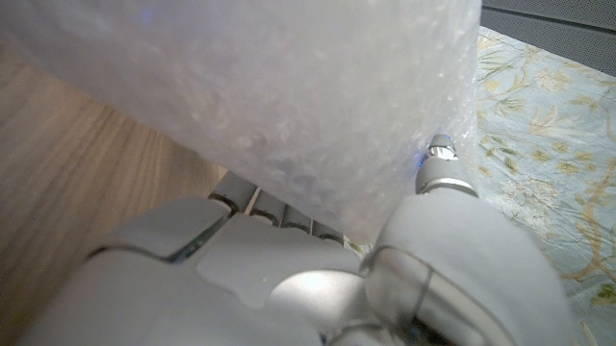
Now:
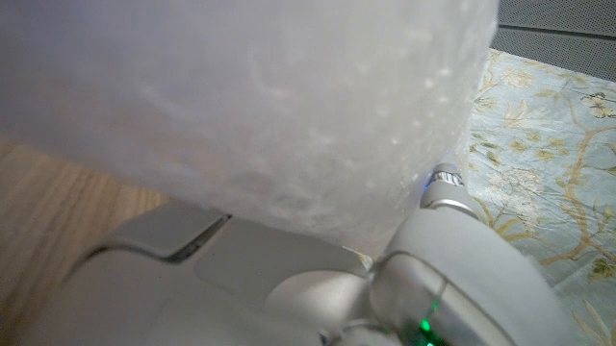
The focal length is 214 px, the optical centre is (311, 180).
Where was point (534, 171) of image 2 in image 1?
[553, 184]
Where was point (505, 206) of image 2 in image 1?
[515, 216]
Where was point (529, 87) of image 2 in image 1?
[565, 93]
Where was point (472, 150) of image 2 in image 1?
[488, 154]
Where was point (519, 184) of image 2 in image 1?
[534, 195]
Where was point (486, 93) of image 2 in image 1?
[515, 94]
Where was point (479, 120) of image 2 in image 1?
[502, 123]
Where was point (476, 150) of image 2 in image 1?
[494, 155]
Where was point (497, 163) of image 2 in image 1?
[513, 171]
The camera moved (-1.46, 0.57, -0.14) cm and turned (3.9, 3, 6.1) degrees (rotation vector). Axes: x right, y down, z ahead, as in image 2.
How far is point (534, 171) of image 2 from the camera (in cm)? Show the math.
In image 1: (553, 184)
Lens distortion: small
Without the rotation = (553, 184) rotated by (-3.9, -3, -6.1) degrees = (529, 174)
Disparity in x = 529 - 534 = -5 px, too small to triangulate
Depth by eye ≈ 49.0 cm
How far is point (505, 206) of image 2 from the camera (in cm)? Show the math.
In image 1: (515, 216)
Lens distortion: small
Without the rotation = (515, 216) rotated by (-3.9, -3, -6.1) degrees = (500, 208)
Disparity in x = 500 - 505 = -5 px, too small to triangulate
Depth by eye ≈ 46.3 cm
